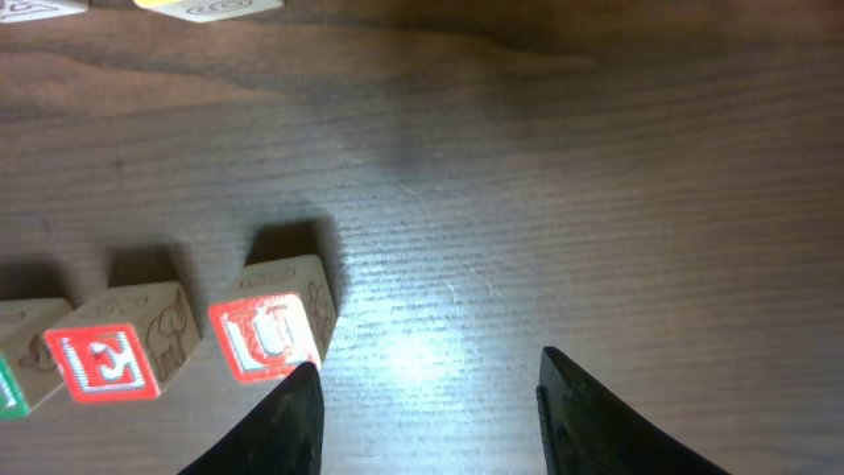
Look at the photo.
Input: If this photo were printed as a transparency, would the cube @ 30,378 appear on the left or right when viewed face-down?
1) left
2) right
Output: 2) right
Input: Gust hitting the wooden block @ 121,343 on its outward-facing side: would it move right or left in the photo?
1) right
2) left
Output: 1) right
